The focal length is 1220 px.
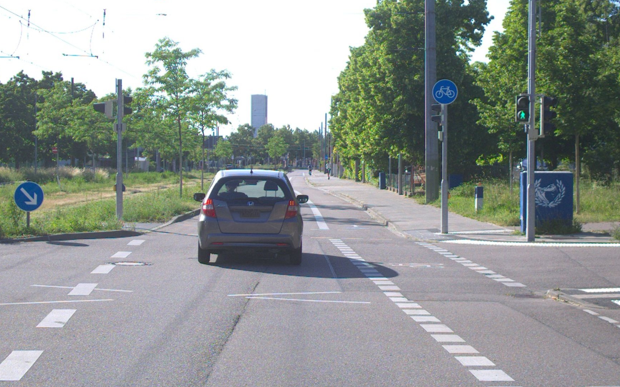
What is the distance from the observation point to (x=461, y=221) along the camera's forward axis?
3563 cm

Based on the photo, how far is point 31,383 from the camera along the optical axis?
28.8 feet

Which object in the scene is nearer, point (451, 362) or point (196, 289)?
point (451, 362)

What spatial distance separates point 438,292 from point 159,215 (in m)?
17.4

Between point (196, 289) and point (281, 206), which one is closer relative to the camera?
point (196, 289)

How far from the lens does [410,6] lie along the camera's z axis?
187 feet

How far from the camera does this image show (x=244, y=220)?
18359 mm

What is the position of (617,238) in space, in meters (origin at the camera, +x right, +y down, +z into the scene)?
(6.61, 0.95, 26.30)

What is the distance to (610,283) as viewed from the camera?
55.7 feet

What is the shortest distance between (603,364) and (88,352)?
4221mm

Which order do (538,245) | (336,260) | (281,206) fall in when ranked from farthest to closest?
(538,245), (336,260), (281,206)

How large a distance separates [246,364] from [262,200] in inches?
346

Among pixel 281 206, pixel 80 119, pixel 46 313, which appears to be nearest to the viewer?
pixel 46 313

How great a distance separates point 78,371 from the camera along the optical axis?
30.4 ft

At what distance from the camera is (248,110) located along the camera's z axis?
183ft

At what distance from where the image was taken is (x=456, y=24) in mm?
54943

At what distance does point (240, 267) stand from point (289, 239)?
1240mm

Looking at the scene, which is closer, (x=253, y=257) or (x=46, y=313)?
(x=46, y=313)

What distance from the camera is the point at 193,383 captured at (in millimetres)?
8763

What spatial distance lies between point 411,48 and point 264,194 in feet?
126

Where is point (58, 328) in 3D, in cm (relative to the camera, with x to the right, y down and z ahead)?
(-241, 129, 1172)

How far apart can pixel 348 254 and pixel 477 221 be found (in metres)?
13.1

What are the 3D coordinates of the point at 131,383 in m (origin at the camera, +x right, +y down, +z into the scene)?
(-1.29, 1.36, 8.79)
